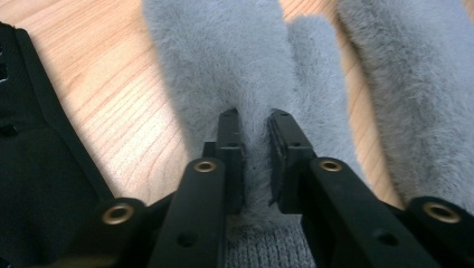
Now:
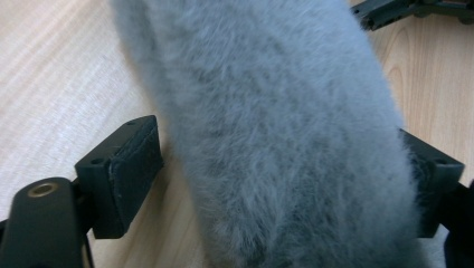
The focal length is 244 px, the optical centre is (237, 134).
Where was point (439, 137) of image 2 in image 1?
out of view
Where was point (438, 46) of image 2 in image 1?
out of view
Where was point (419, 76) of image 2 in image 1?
out of view
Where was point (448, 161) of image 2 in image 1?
on the gripper
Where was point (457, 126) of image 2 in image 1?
out of view
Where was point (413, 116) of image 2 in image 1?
out of view
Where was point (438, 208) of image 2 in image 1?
on the gripper
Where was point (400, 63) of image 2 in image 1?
out of view
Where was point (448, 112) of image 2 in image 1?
out of view
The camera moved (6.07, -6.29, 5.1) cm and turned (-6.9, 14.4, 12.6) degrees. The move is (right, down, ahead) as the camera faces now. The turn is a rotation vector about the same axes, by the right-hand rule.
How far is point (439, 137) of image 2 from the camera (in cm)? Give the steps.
Match in image 1: out of view, so can't triangulate
Depth ~ 16.4 cm
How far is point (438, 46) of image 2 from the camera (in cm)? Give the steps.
Match in image 1: out of view, so can't triangulate
Depth ~ 19.1 cm
